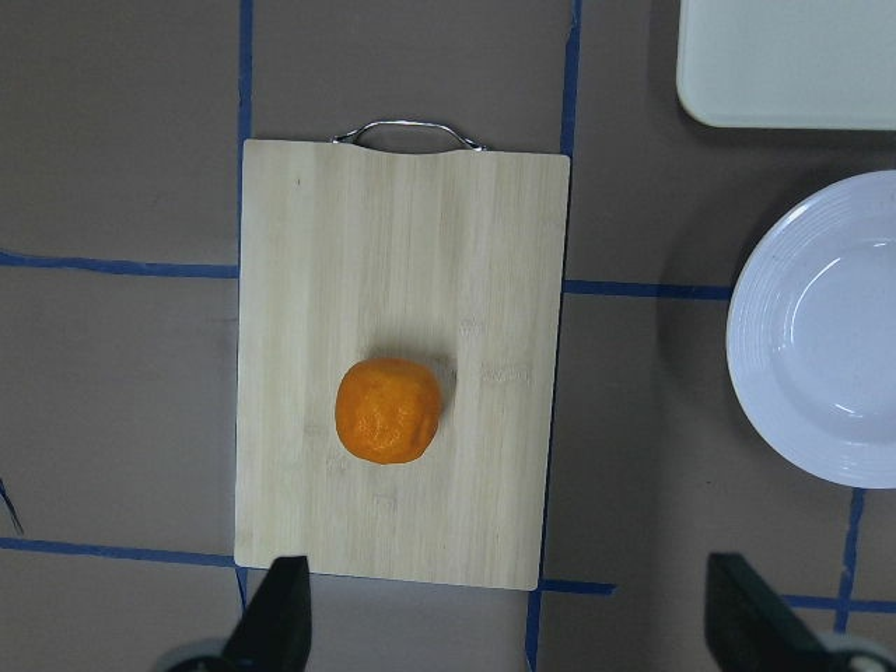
Left or right of the claw is the orange at (388,409)? Tell me briefly.
=> Left, judging by the image.
In gripper-forward terms, how far away is the orange at (388,409) from the tips? Tell me briefly.
=> The orange at (388,409): 274 mm.
